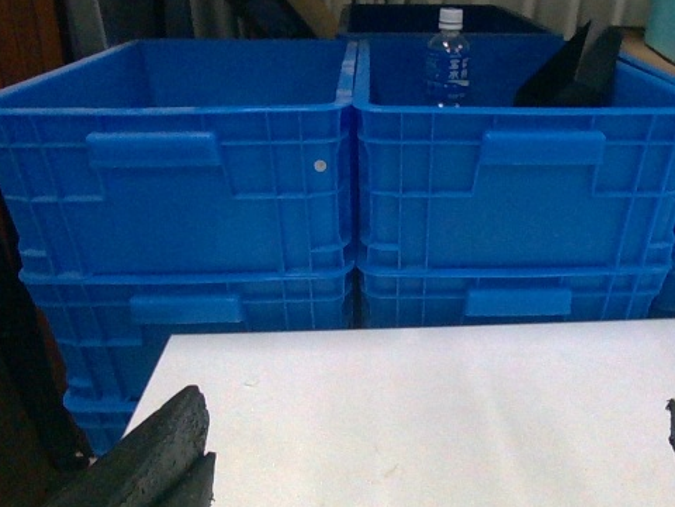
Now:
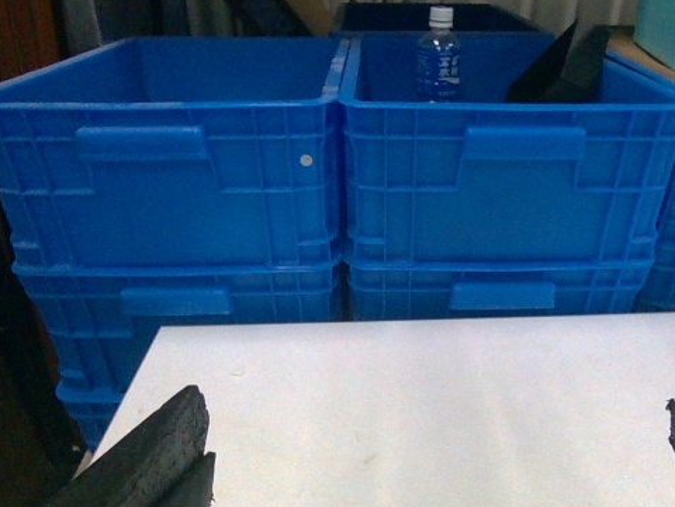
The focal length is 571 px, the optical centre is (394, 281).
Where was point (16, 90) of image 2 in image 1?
[23, 95]
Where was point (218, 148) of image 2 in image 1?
[231, 154]
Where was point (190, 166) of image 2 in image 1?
[202, 172]
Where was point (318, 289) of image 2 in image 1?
[331, 296]
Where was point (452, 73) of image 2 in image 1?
[461, 76]
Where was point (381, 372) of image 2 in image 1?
[397, 381]
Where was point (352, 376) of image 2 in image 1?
[367, 386]
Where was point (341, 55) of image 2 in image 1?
[350, 58]
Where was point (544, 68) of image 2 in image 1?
[555, 70]
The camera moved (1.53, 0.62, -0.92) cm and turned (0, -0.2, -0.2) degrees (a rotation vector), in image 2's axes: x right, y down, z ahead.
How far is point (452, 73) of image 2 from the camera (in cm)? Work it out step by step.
Same point in image 1: (461, 76)
Lens distortion: small
Corrected for the turn = (461, 76) rotated by (0, 0.2, 0.2) degrees = (464, 76)
Shift in x = 464 − 452 = 12 px
Pixels from centre = 464 − 394 = 70 px
Depth = (focal length × move right − pixels from centre × move ahead) / shift = (571 × 1.53 − 70 × (-0.92)) / 12 = (873.63 − (-64.4)) / 12 = 938.03 / 12 = 78.2 cm
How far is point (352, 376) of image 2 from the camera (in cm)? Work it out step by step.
Same point in image 1: (367, 386)
Lens distortion: small
Corrected for the turn = (367, 386) rotated by (0, 0.2, 0.2) degrees = (369, 386)
Shift in x = 369 − 352 = 17 px
Pixels from centre = 369 − 394 = -25 px
Depth = (focal length × move right − pixels from centre × move ahead) / shift = (571 × 1.53 − (-25) × (-0.92)) / 17 = (873.63 − 23) / 17 = 850.63 / 17 = 50.0 cm
